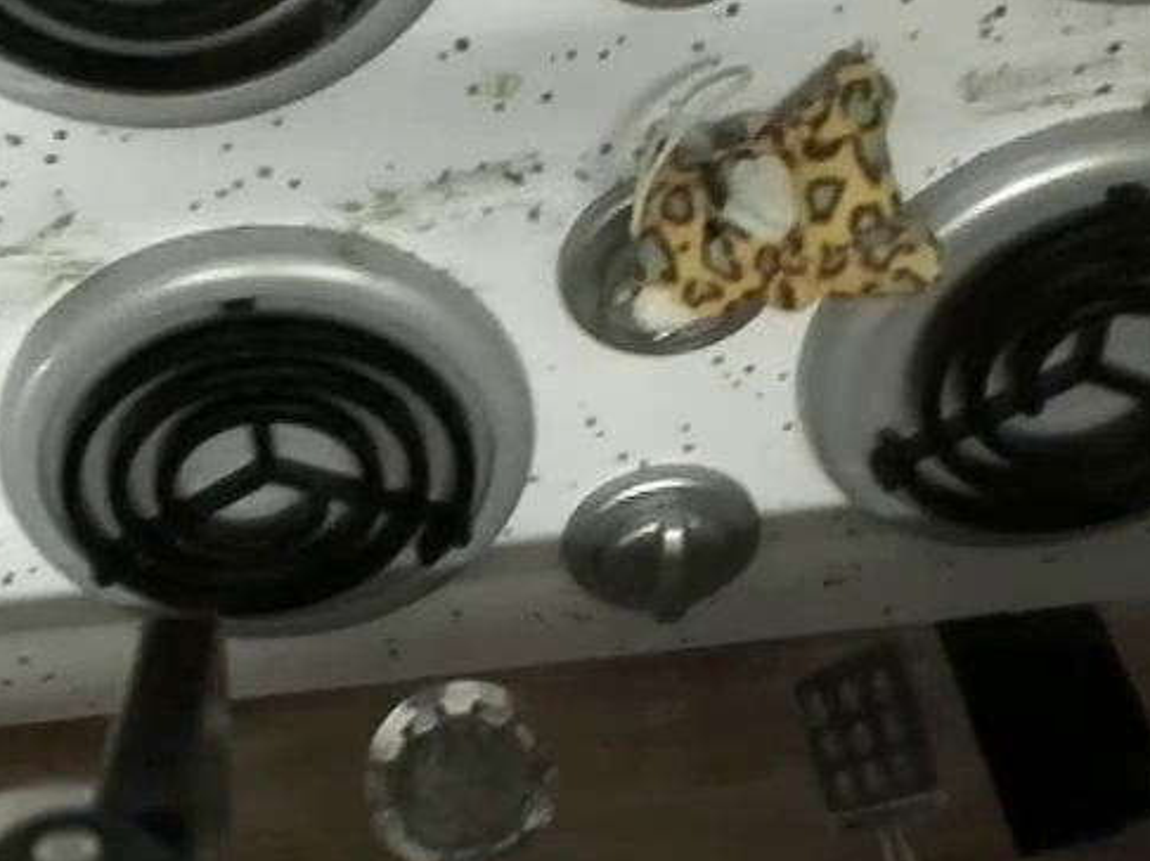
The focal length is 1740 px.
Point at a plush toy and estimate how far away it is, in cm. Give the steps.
Pixel: (805, 204)
Opposite edges: (633, 238), (892, 169)
Size in pixels = √((892 - 633)² + (238 - 169)²) = 268 px
True size ≈ 5.8 cm
Distance = focal length · true size / size in pixels = 1740 · 5.8 / 268 = 37.7 cm
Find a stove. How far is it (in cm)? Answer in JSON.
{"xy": [535, 140], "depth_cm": 38.7}
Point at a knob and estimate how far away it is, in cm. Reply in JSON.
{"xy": [599, 261], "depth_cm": 40.8}
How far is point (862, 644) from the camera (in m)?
0.510
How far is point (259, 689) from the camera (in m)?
0.499
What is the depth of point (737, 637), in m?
0.511
